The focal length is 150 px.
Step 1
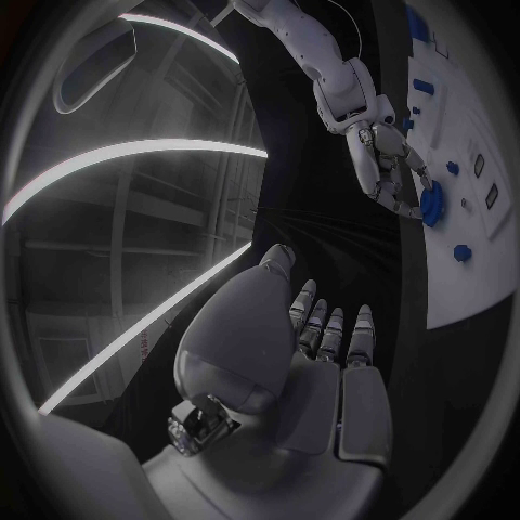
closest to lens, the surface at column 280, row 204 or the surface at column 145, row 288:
surface at column 280, row 204
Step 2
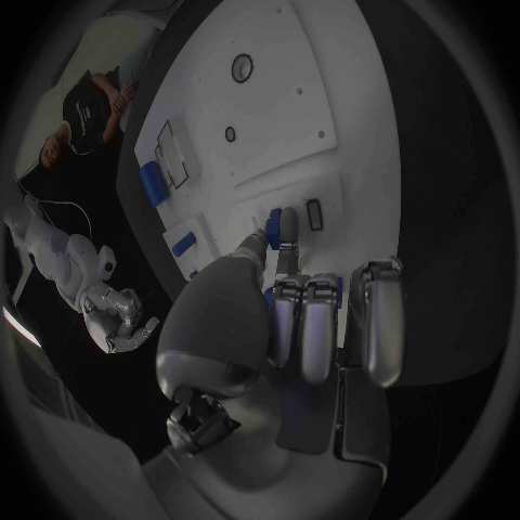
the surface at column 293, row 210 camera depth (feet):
0.4
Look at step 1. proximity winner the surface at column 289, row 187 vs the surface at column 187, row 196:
surface at column 289, row 187
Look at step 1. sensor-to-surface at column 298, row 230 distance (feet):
4.2
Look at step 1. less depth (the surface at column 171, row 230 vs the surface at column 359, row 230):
surface at column 359, row 230
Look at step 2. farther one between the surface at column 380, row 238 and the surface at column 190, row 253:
surface at column 190, row 253
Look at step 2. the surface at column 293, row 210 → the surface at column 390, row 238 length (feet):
0.3
